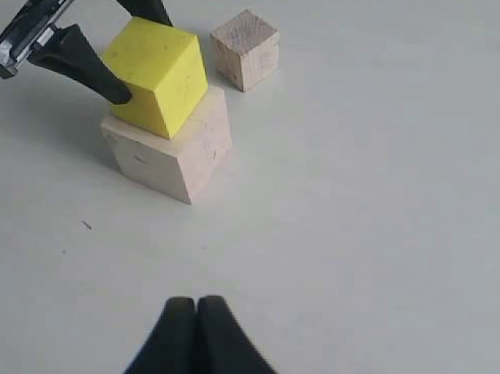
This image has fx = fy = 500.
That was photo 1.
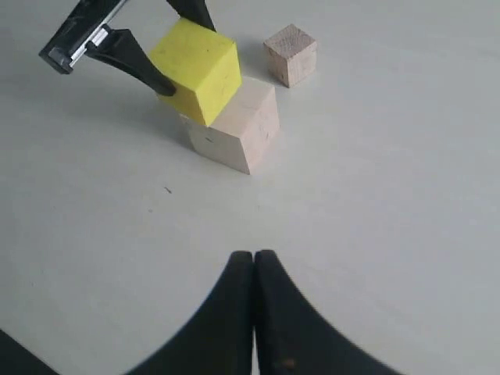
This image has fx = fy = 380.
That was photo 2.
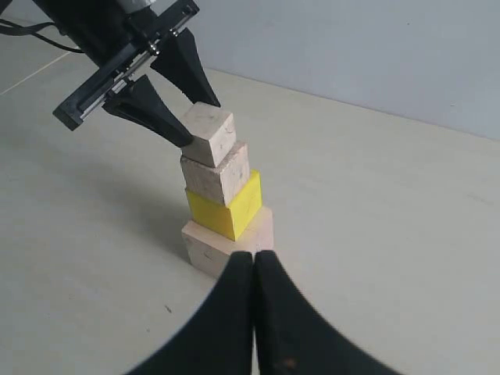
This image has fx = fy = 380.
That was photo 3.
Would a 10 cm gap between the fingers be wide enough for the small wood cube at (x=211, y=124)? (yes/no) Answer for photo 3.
yes
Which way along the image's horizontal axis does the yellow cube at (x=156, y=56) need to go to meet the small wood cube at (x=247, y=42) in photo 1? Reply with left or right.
right
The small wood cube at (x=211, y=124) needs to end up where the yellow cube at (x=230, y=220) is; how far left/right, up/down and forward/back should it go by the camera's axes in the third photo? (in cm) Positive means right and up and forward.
[+1.4, -9.5, +6.3]
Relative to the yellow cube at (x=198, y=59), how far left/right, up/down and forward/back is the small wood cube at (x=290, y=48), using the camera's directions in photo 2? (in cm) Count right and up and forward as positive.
[+9.7, +5.8, +15.4]
